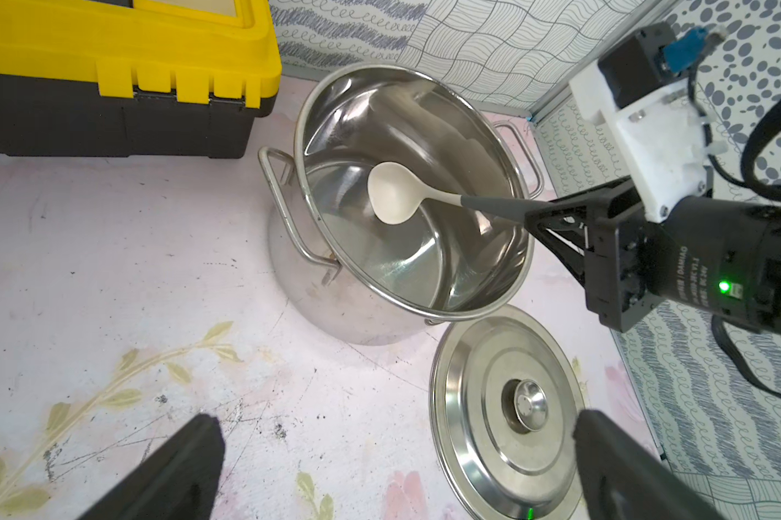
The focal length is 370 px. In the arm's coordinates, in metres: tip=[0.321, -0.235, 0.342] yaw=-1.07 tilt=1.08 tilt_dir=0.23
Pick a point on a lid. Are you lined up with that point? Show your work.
Lid: pixel (483, 376)
Going straight down, the gripper lands at: (245, 456)
Gap right in the picture: about 0.277 m
Gap up in the picture: about 0.084 m
Picture right, in the arm's axes = (cos(yaw), sin(yaw)) = (cos(-1.07), sin(-1.07)) = (0.480, -0.877)
Picture up, in the arm's axes = (-sin(yaw), cos(yaw)) = (0.877, 0.480)
Move = gap right * picture right + gap up * picture up = 0.277 * (0.480, -0.877) + 0.084 * (0.877, 0.480) = (0.207, -0.203) m
Target = tip + move = (0.321, -0.235) + (0.207, -0.203) = (0.528, -0.438) m
Length of the move = sqrt(0.207^2 + (-0.203)^2) = 0.290 m
Lined up (within 0.02 m)? 0.290 >= 0.02, so no
